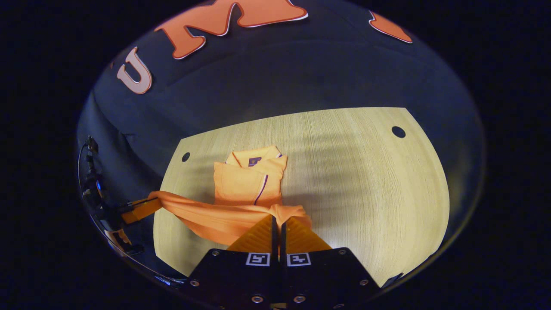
(1) From the surface at (225,117), how far is the surface at (357,147), in centimeters? A rough figure will do. Leave out the unit.
Solution: 49
(2) how far away is the surface at (367,247) from the camera in this shot
(Unit: centimeters) A rough figure will do. Leave out the unit.
Solution: 19
(3) How far back from the lens is the surface at (341,243), in centimeters? A rough figure will do. Leave out the unit.
Solution: 22
(4) Which sits in front relative to the camera, the surface at (357,147) or the surface at (225,117)?
Solution: surface at (357,147)
(5) Please report the distance between the lens and the surface at (300,246). (Unit: centimeters) A rough figure will do. Leave out the unit.
Solution: 8
